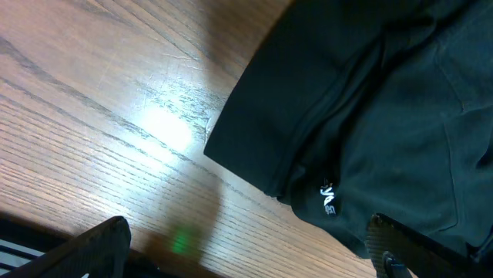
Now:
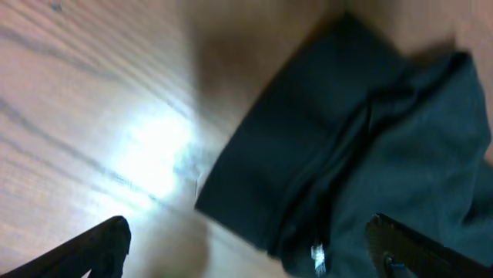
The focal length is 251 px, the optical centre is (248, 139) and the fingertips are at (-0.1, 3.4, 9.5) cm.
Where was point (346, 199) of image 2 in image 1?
[356, 140]
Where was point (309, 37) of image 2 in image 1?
out of view
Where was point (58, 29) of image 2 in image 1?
out of view
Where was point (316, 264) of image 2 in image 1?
[326, 201]
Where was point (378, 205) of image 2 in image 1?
[389, 147]
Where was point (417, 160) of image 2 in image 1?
[432, 96]
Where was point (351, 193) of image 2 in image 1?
[361, 134]
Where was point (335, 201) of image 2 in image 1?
[344, 144]
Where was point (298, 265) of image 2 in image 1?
[308, 206]
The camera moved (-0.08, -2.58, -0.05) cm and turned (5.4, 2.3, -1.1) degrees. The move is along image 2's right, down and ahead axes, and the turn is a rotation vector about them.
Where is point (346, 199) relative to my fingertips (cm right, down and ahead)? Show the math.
In image 1: (356, 140)
Lens distortion: small
Corrected for the turn = (356, 140) rotated by (-5.4, -2.3, 1.1) degrees = (345, 165)
Parallax in y = 165 - 199 = -34 px
Pixels from centre = 165 - 139 = 26 px
Depth = (focal length × move down - pixels from centre × move ahead) / parallax = (251 × (-2.58) - 26 × (-0.05)) / (-34) = (-647.58 - (-1.3)) / (-34) = -646.28 / (-34) = 19.0 cm
Right of the camera = (x - centre x) × depth / focal length = (346 - 248) × 19.0 / 251 = 7.4 cm
Down from the camera = (y - centre y) × depth / focal length = (199 - 139) × 19.0 / 251 = 4.5 cm
From the fingertips = (right, down, depth) - fingertips = (7.4, 4.5, 19.0) - (-0.1, 3.4, 9.5) = (7.5, 1.1, 9.5) cm
Between the fingers? no
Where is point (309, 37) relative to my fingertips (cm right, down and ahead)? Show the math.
In image 1: out of view, so can't triangulate
Depth ≈ 18.3 cm
Right of the camera = (x - centre x) × depth / focal length = (309 - 248) × 18.3 / 251 = 4.4 cm
Down from the camera = (y - centre y) × depth / focal length = (37 - 139) × 18.3 / 251 = -7.4 cm
From the fingertips = (right, down, depth) - fingertips = (4.4, -7.4, 18.3) - (-0.1, 3.4, 9.5) = (4.5, -10.8, 8.8) cm
Between the fingers? no
